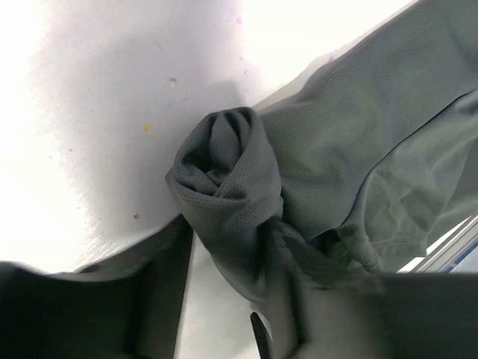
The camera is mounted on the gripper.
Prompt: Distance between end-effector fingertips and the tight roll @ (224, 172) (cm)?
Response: It's 3.7 centimetres.

